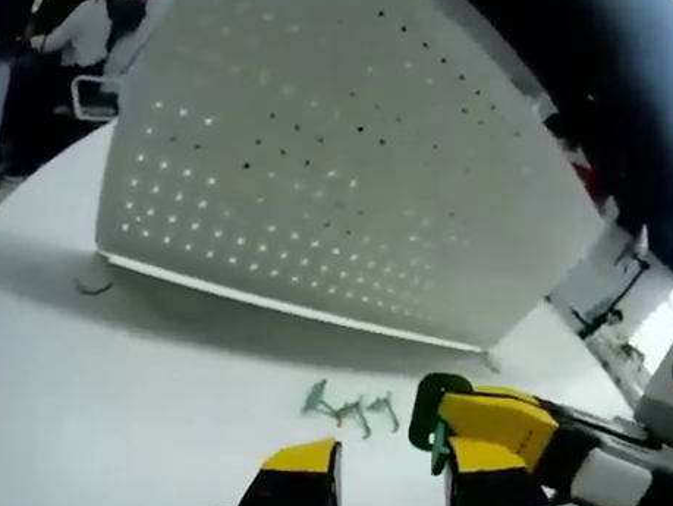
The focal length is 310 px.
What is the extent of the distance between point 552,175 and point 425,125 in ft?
0.70

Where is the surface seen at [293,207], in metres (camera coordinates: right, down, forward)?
(-0.044, -0.046, 0.313)

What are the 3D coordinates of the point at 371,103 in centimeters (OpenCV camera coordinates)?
(2.7, -13.9, 26.5)

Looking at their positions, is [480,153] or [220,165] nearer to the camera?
[220,165]

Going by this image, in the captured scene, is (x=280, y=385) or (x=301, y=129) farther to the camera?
(x=280, y=385)

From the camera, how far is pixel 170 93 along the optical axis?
21.8cm

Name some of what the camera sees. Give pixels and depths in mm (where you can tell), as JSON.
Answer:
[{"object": "white table", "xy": [76, 434]}, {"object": "small green hook", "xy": [427, 408], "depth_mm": 120}]

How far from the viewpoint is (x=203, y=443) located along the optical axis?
199 millimetres

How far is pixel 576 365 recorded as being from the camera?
3.115 feet

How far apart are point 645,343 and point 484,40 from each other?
4.59 m

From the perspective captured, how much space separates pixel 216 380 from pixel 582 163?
4.55m

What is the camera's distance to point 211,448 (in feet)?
0.66

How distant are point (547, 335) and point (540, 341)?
19.4cm

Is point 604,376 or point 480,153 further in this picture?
point 604,376

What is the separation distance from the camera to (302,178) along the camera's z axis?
297 millimetres

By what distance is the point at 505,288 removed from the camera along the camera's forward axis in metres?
0.47

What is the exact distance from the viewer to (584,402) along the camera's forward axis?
0.67m

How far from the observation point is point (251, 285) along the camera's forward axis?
1.171 feet
